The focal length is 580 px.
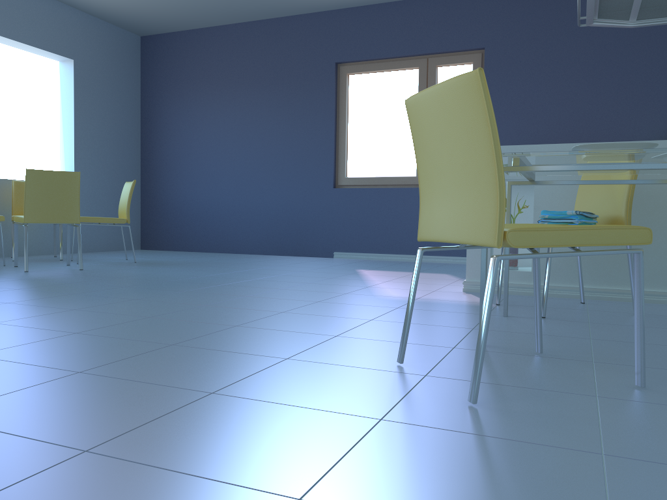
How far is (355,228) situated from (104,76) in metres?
3.22

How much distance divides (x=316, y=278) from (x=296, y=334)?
1.90 metres

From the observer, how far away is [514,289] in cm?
310

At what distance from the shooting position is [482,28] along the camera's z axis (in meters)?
5.24

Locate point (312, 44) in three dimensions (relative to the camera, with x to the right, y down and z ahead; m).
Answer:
(-0.22, -2.10, 5.91)

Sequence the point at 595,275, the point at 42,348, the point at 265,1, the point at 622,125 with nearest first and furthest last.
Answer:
the point at 42,348, the point at 595,275, the point at 622,125, the point at 265,1

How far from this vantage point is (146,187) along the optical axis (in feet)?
22.4

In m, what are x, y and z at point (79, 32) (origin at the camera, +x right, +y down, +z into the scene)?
(-2.61, -2.24, 5.94)

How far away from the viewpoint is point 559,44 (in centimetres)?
500

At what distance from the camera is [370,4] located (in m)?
5.65

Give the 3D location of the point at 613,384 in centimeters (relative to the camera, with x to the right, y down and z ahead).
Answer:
(67, 32, 139)

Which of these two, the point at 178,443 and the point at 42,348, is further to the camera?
the point at 42,348

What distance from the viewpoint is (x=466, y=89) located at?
1219mm

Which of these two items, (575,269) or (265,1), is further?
(265,1)

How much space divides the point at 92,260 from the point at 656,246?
4292 mm

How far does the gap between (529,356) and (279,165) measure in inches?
187

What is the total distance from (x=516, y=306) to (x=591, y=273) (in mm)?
587

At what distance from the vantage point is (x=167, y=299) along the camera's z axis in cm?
272

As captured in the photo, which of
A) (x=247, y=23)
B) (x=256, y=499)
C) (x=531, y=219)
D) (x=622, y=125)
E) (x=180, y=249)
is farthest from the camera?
(x=180, y=249)

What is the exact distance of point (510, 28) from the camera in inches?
203

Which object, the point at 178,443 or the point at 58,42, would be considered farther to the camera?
the point at 58,42

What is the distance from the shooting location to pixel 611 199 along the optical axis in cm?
253

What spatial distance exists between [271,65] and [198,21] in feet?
3.15
